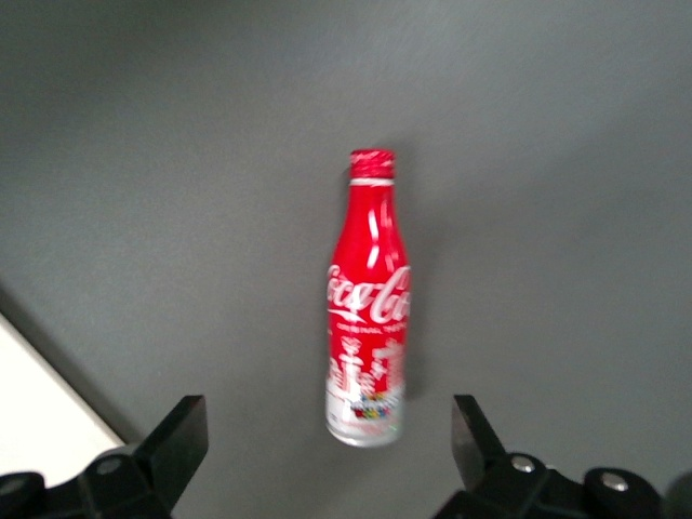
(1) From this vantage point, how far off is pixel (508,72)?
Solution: About 28.0 centimetres from the camera.
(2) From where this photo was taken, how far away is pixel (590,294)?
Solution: Roughly 30.7 centimetres from the viewpoint.
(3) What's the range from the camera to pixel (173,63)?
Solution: 27.1 centimetres or so.
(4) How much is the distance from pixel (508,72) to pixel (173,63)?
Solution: I get 22.3 centimetres.
